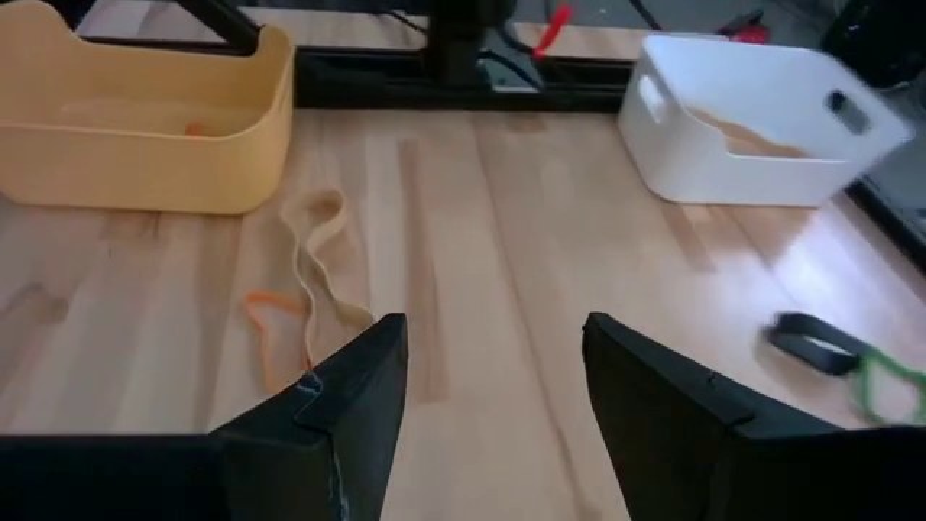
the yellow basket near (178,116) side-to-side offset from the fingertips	0.24 m left
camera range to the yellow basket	0.39 m
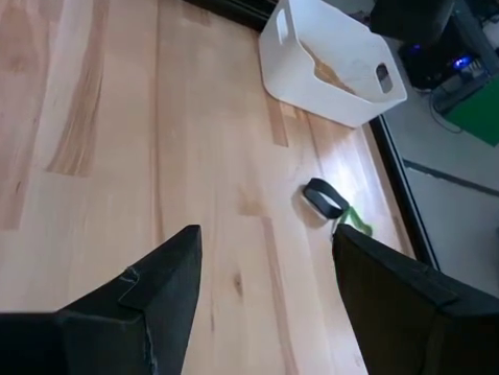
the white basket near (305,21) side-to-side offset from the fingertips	0.08 m right
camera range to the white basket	0.46 m
